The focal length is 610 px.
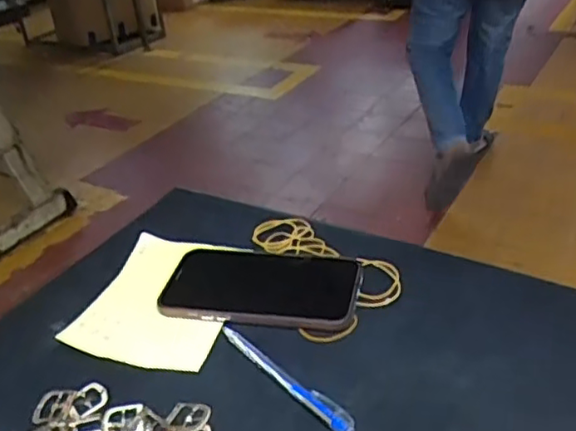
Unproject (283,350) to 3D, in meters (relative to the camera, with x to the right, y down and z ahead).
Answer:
(-0.004, 0.099, 0.448)

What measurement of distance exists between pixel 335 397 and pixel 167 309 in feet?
0.527

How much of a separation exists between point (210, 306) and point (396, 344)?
14.6cm

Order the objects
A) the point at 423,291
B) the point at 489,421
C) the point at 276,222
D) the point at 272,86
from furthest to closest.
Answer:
the point at 272,86, the point at 276,222, the point at 423,291, the point at 489,421

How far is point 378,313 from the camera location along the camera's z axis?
0.476 meters

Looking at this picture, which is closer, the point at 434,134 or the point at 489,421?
the point at 489,421

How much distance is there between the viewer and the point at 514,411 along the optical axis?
396mm

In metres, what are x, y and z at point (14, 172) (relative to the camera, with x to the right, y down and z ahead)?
(-0.809, -0.128, 1.847)

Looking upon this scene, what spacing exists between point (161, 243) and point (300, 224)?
0.131 meters

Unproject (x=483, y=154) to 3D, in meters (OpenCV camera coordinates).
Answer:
(0.712, -0.221, 2.203)

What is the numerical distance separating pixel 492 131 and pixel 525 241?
598 millimetres

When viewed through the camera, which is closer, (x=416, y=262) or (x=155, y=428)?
(x=155, y=428)

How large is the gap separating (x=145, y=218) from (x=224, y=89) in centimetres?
228.9

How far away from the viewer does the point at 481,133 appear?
215.9cm

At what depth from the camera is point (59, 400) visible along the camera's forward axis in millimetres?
431

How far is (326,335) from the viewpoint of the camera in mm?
460

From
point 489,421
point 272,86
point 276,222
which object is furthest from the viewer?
point 272,86

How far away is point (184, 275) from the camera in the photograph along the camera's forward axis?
520mm

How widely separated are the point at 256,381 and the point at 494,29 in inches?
68.35

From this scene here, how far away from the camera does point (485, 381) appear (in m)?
0.418

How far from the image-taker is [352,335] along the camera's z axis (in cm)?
45.9

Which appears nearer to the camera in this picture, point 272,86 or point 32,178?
point 32,178

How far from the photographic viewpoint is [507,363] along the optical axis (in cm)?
42.9
